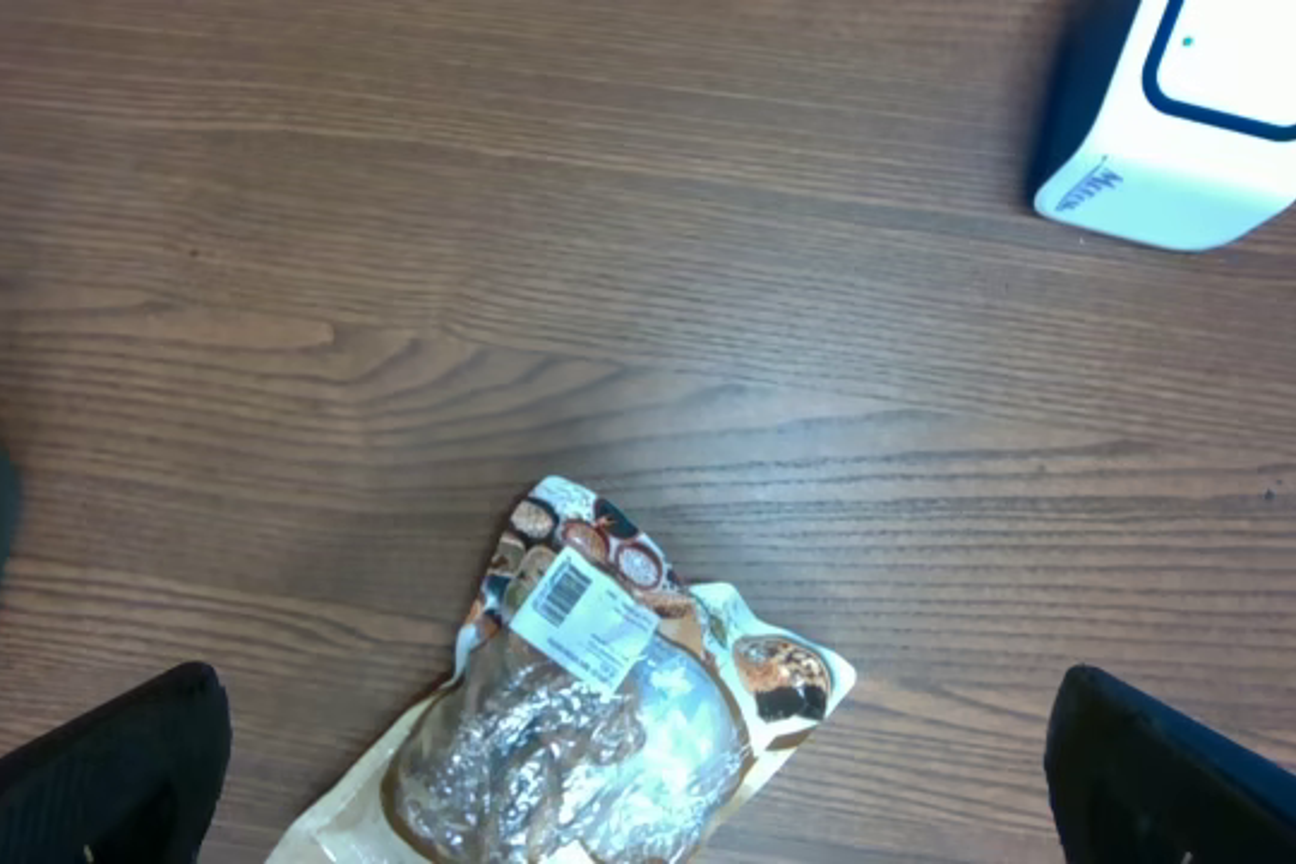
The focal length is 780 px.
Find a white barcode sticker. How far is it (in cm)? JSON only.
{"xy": [584, 622], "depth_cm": 30.6}
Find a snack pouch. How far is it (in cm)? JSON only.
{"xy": [627, 706], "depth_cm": 30.1}
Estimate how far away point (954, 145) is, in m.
0.363
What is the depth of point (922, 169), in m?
0.361
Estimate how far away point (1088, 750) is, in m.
0.081
